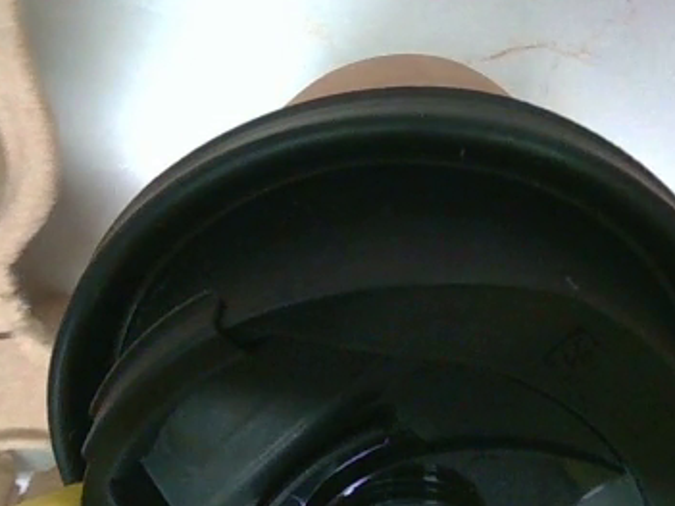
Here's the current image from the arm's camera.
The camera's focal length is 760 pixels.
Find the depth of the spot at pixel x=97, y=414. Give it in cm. 7.8 centimetres
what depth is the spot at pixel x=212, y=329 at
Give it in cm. 7.0 centimetres
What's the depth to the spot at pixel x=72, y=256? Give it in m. 0.209 metres
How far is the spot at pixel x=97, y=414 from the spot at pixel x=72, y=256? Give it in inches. 5.5 inches
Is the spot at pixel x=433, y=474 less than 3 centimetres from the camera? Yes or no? No
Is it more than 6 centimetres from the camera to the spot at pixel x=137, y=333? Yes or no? Yes
